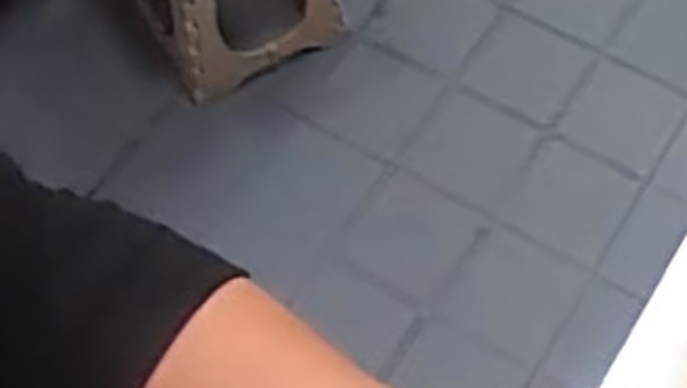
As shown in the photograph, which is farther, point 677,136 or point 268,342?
point 677,136

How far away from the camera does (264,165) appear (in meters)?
1.730

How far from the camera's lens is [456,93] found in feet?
5.846

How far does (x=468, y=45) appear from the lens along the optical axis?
181.9cm

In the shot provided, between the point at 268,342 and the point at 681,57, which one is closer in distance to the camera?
the point at 268,342

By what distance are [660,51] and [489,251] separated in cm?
41.1

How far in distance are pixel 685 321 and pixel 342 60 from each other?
1.158 meters

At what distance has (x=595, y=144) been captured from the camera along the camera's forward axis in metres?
1.740

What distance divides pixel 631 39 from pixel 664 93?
10.5 centimetres

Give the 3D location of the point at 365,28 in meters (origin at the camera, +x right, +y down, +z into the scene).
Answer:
(0.031, -0.233, 1.826)

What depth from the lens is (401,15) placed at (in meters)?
1.835

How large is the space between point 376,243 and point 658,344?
979 millimetres

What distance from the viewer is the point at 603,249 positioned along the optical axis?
1641mm

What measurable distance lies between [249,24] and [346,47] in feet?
0.566

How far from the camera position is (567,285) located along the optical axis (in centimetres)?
162.0

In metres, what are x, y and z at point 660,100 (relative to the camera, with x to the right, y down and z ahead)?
(0.437, -0.129, 1.760)

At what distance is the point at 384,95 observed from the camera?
1.776 metres

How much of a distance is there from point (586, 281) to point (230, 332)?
1.245m

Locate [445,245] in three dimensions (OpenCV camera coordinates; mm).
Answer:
(131, 66, 1664)

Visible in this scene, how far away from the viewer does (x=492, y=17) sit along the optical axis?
1850 millimetres
